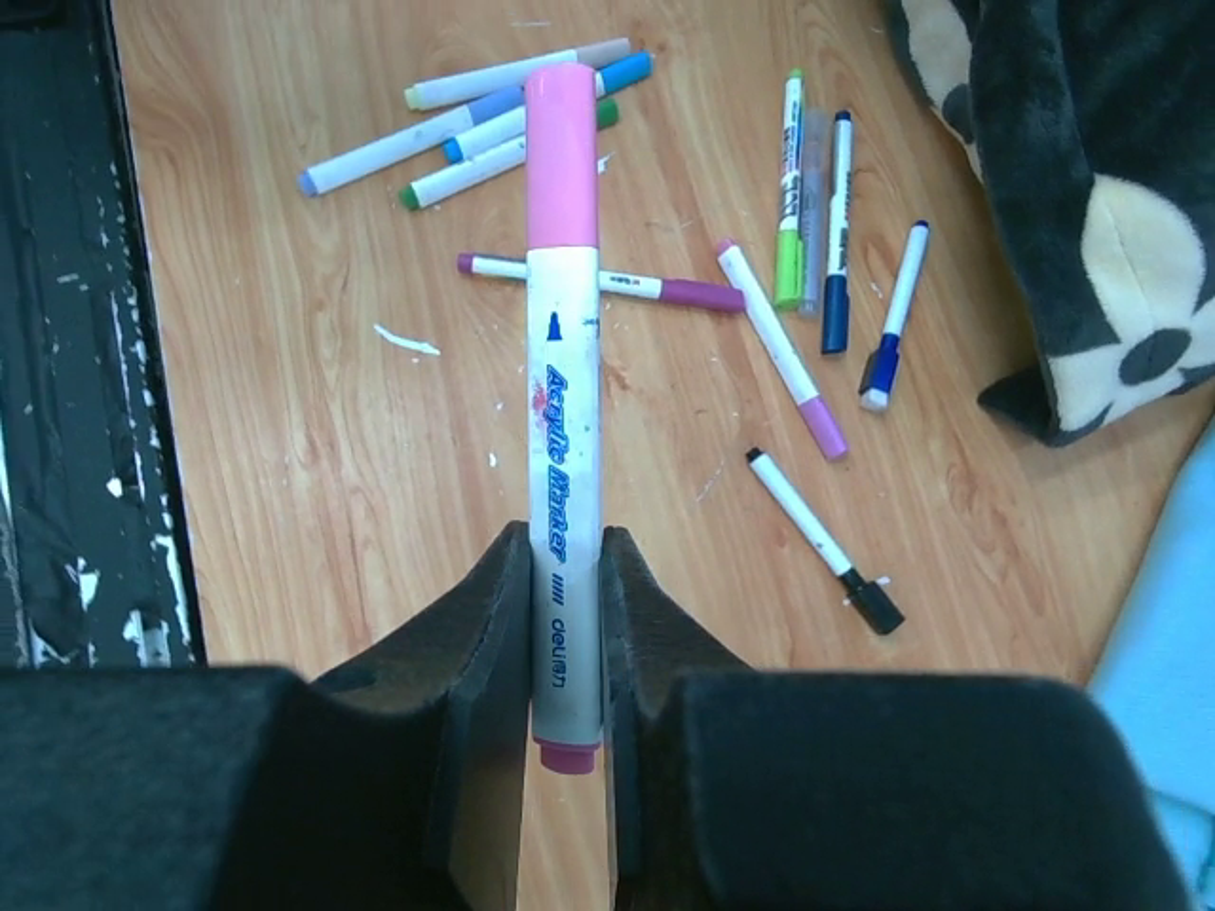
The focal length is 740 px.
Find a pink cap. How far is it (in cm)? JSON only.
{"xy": [559, 93], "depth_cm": 12.1}
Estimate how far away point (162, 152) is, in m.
0.363
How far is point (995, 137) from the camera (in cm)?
31.1
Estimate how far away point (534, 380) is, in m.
0.126
